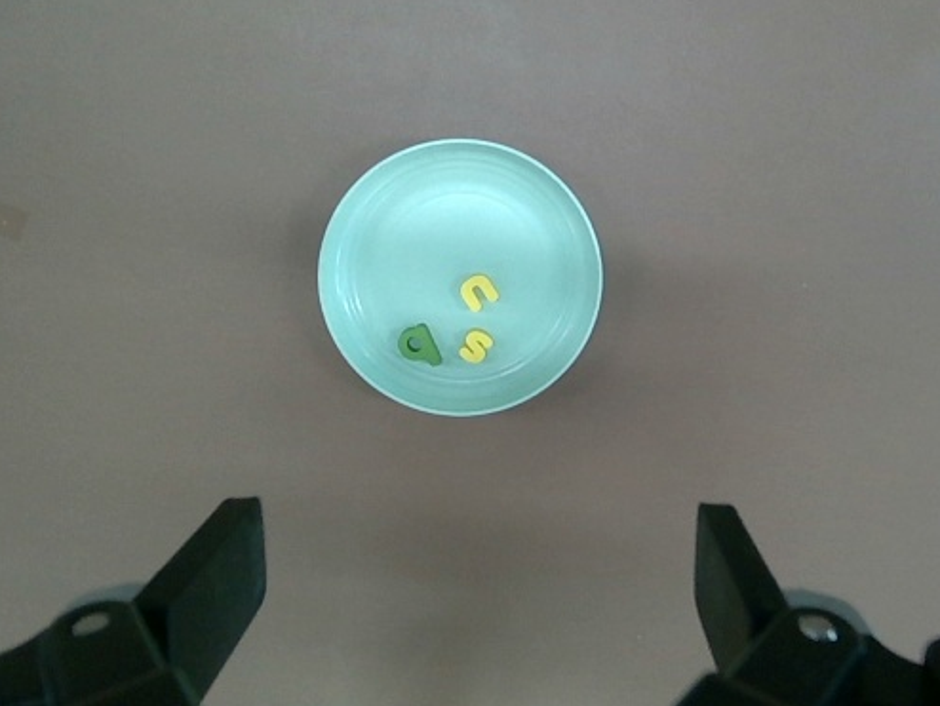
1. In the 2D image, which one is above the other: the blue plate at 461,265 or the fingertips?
the blue plate at 461,265
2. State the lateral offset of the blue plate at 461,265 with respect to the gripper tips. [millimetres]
40 millimetres to the left
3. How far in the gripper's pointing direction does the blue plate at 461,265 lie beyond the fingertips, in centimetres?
around 37.6 centimetres
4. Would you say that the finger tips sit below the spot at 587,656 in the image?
no
